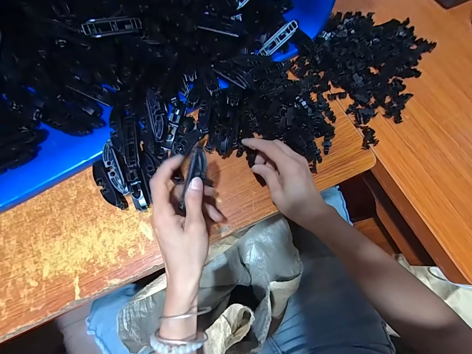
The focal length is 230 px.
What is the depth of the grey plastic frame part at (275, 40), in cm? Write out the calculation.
Opposite edges: (260, 55), (297, 22)
Actual size ~ 8.0 cm
Apparent size = sqrt((297 - 260)**2 + (55 - 22)**2) = 50 px
Distance = focal length * actual size / apparent size = 230 * 8.0 / 50 = 36.8 cm
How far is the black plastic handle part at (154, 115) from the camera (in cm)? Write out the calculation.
Opposite edges: (148, 89), (160, 141)
Actual size ~ 7.5 cm
Apparent size = sqrt((160 - 148)**2 + (141 - 89)**2) = 53 px
Distance = focal length * actual size / apparent size = 230 * 7.5 / 53 = 32.5 cm
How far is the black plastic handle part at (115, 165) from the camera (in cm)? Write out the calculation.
Opposite edges: (104, 144), (125, 195)
Actual size ~ 7.6 cm
Apparent size = sqrt((125 - 104)**2 + (195 - 144)**2) = 55 px
Distance = focal length * actual size / apparent size = 230 * 7.6 / 55 = 31.8 cm
